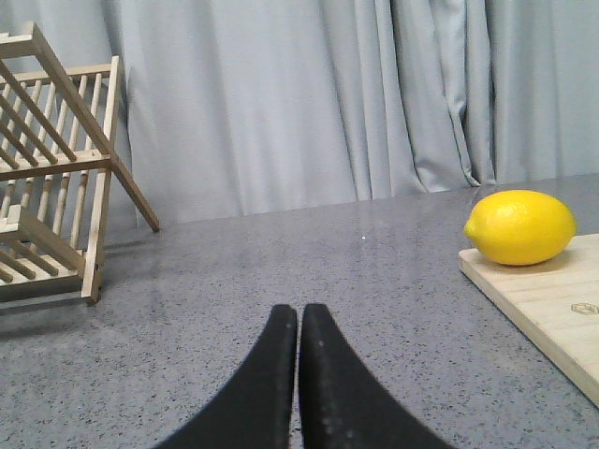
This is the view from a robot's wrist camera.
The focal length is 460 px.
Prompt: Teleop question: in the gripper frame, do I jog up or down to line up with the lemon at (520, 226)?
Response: Down

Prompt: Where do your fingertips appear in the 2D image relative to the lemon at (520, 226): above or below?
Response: Below

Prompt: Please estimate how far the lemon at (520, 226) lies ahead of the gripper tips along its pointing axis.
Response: Approximately 9.5 in

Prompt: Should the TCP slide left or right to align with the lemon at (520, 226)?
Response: Right

